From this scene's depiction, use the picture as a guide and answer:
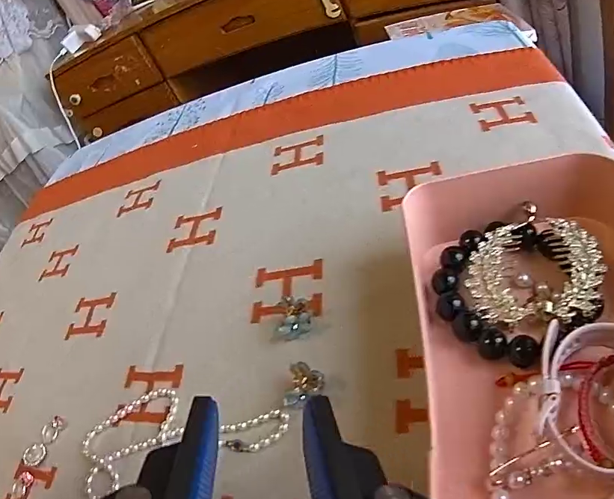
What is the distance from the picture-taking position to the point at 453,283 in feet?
0.743

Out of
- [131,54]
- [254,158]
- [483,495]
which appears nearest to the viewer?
[483,495]

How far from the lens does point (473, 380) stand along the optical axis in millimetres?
194

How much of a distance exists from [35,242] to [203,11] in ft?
2.438

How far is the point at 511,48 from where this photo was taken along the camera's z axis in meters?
0.399

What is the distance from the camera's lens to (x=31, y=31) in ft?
3.699

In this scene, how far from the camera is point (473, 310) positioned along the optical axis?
21.3 cm

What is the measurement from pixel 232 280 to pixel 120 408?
0.112 m

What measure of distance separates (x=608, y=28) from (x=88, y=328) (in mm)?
914

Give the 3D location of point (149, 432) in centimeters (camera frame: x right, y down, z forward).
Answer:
(-9.0, 10.6, 24.0)

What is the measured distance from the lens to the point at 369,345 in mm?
233

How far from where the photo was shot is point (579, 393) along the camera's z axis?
0.528 ft

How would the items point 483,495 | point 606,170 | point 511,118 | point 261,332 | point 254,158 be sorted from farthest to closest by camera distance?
point 254,158
point 511,118
point 261,332
point 606,170
point 483,495

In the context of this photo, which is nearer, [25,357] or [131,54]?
[25,357]

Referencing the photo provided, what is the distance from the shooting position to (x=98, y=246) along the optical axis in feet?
1.341

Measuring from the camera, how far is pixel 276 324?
265 millimetres

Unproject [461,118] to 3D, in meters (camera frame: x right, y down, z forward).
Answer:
(0.125, -0.106, 0.342)

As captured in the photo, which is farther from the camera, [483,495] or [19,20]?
[19,20]

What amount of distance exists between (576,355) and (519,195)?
96 mm

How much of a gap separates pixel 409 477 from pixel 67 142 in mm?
1441

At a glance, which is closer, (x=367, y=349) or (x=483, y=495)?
(x=483, y=495)

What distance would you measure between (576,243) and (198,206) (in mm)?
296

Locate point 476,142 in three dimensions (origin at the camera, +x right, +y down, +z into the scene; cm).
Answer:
(12.6, -8.0, 31.7)
